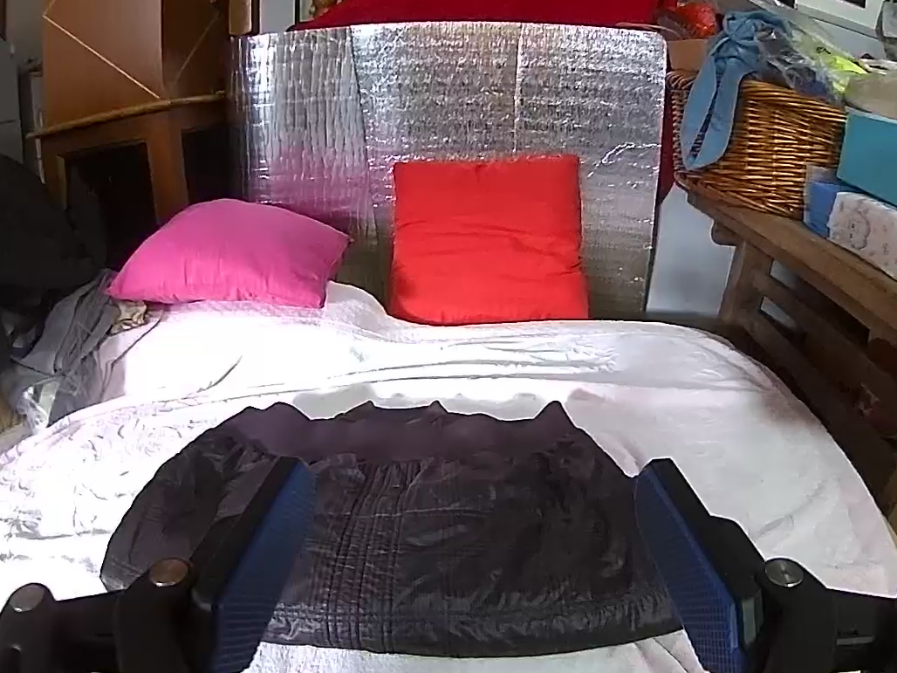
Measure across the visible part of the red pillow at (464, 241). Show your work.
Real size ≈ 40.8 cm
Edge pixels: (392, 244), (582, 237)
Size in the image = √((582 − 392)² + (244 − 237)²) = 190 px
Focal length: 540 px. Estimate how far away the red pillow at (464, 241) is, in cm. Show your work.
Depth = focal length × real size ÷ size in the image = 540 × 40.8 ÷ 190 = 116.0 cm
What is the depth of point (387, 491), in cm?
50.6
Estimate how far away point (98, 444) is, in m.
0.64
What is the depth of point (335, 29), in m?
1.06
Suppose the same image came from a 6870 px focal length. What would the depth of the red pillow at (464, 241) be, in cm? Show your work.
Depth = focal length × real size ÷ size in the image = 6870 × 40.8 ÷ 190 = 1475.2 cm
